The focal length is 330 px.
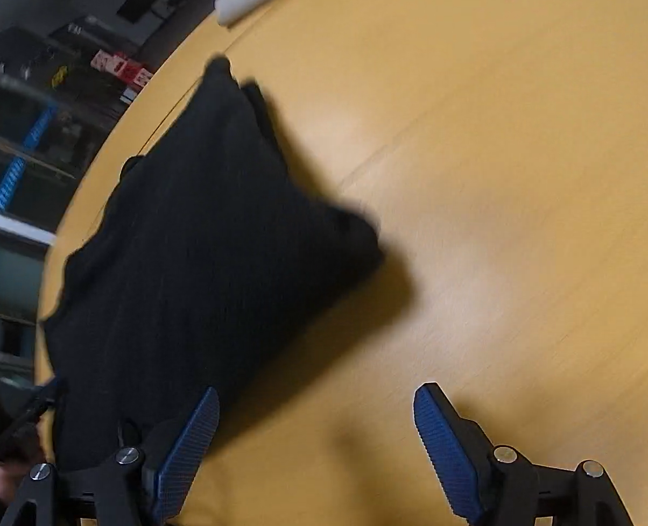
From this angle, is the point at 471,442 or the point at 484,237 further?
the point at 484,237

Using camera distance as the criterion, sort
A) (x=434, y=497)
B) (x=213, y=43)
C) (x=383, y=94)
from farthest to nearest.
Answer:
(x=213, y=43), (x=383, y=94), (x=434, y=497)

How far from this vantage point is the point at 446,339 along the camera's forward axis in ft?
0.415

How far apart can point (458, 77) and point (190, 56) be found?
53.4 cm

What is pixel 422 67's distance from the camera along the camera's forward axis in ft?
0.628

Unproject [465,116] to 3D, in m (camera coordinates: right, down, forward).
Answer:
(0.079, -0.084, 0.161)

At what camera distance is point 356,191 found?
180 mm

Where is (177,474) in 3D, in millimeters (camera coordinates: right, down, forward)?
(-37, 52, 65)

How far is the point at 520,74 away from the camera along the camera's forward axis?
0.148 m

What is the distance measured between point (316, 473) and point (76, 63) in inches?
239.39

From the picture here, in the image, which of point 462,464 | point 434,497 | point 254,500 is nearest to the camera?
point 462,464

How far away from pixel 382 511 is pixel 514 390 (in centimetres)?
7.6

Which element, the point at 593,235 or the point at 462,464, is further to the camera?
the point at 593,235

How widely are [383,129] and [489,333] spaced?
13.2cm

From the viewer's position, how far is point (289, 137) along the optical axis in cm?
23.1

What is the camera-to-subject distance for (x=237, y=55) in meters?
0.364

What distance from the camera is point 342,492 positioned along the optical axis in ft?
0.409

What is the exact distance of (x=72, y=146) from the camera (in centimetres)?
295.2

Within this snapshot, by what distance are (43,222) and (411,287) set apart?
322.4 cm

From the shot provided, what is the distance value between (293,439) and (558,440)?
0.400 feet

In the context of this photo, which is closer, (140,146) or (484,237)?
(484,237)

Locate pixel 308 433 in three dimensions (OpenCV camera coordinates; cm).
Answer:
(-0.7, 8.1, 14.4)

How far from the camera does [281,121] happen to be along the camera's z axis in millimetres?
245
